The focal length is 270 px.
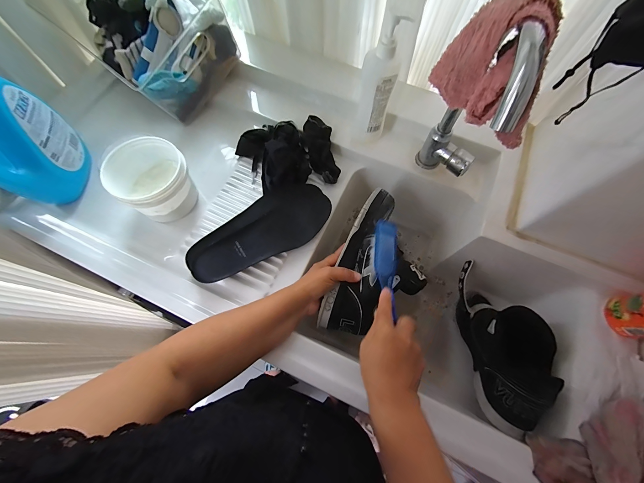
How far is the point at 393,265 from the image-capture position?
17.32 inches

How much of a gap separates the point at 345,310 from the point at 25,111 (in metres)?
0.61

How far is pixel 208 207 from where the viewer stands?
20.94 inches

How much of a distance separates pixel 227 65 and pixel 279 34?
0.15 metres

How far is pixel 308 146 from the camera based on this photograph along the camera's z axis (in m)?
0.57

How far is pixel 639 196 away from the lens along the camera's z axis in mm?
347

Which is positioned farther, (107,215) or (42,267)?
(42,267)

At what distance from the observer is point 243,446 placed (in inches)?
8.29

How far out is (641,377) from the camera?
1.330ft

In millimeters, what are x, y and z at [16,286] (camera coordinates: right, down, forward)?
(-640, 95, 573)

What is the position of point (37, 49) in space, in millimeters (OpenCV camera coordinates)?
(-591, -401, 569)

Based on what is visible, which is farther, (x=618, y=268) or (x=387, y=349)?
(x=618, y=268)

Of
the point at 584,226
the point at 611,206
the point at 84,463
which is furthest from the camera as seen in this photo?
the point at 584,226

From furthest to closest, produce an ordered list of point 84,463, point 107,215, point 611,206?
point 107,215
point 611,206
point 84,463

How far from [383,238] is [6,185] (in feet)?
2.17

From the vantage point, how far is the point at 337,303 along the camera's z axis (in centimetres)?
45.5

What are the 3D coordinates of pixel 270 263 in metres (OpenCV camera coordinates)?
(-0.091, 0.038, 0.482)

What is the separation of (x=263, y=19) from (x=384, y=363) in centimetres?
72.6

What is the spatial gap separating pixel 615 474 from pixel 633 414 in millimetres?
83

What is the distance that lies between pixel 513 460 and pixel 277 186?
56.8cm

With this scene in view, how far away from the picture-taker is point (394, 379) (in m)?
0.31

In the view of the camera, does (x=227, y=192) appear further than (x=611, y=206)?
Yes

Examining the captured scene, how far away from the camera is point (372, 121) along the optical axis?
524 millimetres
